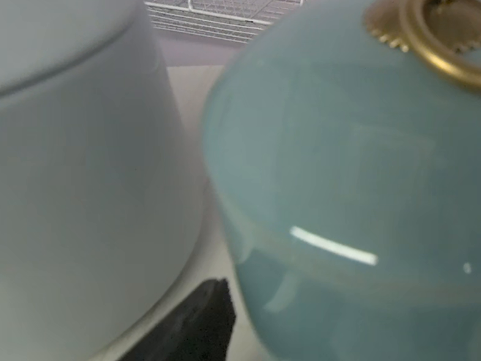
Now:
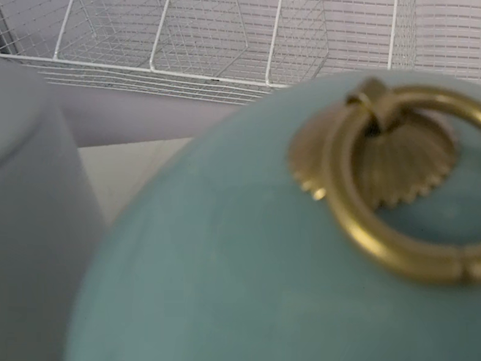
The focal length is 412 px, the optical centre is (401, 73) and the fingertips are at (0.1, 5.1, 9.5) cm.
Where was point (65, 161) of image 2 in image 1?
[153, 55]
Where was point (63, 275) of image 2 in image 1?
[151, 151]
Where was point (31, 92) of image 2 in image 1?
out of view
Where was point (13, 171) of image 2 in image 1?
[122, 48]
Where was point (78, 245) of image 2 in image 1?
[159, 133]
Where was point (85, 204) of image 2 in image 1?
[166, 98]
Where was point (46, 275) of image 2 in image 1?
[139, 149]
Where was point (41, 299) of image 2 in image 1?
[140, 161]
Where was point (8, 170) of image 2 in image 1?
[120, 48]
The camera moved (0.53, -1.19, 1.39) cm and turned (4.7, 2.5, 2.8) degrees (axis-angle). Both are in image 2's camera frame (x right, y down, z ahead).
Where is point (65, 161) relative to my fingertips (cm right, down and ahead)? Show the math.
In image 1: (153, 55)
Lens distortion: small
Without the rotation = (153, 55) rotated by (-4.7, -2.5, -2.8) degrees = (128, 102)
Disparity in x = 128 - 65 = 63 px
Pixels from centre = 128 - 401 = -273 px
Depth = (focal length · move right - pixels from centre · move ahead) / disparity = (412 · 0.53 - (-273) · 1.39) / 63 = (218.36 - (-379.47)) / 63 = 597.83 / 63 = 9.5 cm
Right of the camera = (x - centre x) · depth / focal length = (65 - 401) · 9.5 / 412 = -7.7 cm
Down from the camera = (y - centre y) · depth / focal length = (161 - 73) · 9.5 / 412 = 2.0 cm
From the fingertips = (right, down, depth) - fingertips = (-7.7, 2.0, 9.5) - (0.1, 5.1, 9.5) = (-7.8, -3.1, 0.0) cm
Between the fingers? no
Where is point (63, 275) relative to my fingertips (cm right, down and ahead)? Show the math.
In image 1: (151, 151)
Lens distortion: small, but non-square pixels can throw off triangulation
Estimated depth ≈ 8.7 cm
Right of the camera ≈ -7.1 cm
Down from the camera ≈ 4.0 cm
From the fingertips = (right, down, depth) - fingertips = (-7.1, 4.0, 8.7) - (0.1, 5.1, 9.5) = (-7.2, -1.1, -0.8) cm
Between the fingers? no
